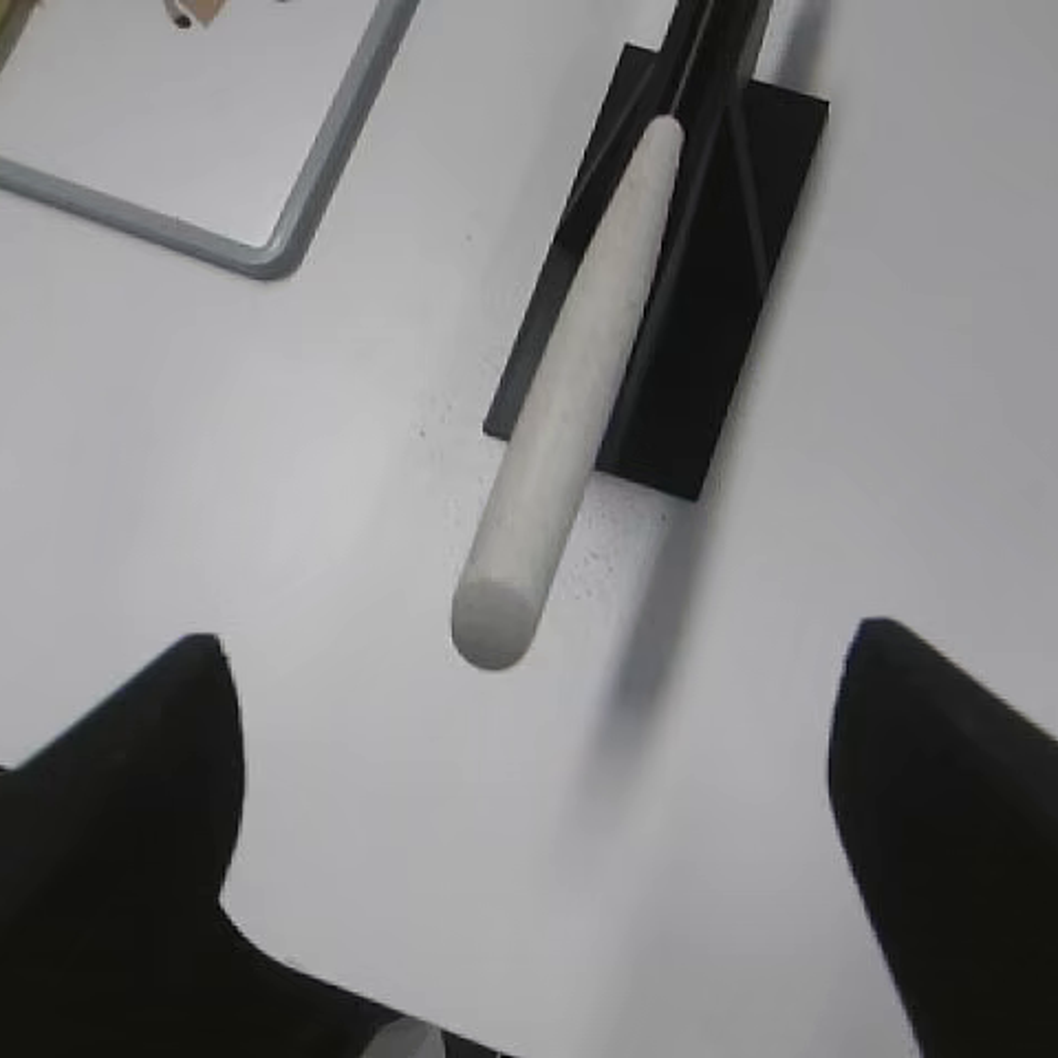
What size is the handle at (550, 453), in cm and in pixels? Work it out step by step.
Actual span ≈ 12.9 cm
Opposite edges: (477, 663), (669, 116)
Span in the image = sqrt((669 - 477)^2 + (663 - 116)^2) = 580 px
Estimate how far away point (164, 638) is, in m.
0.365
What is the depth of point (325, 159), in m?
0.391
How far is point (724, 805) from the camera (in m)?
0.348
